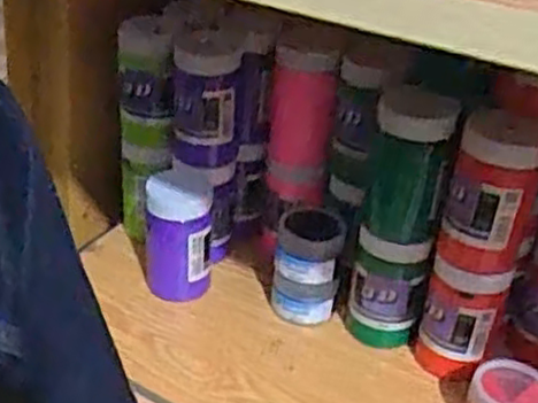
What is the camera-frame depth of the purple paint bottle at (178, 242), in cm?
80.2
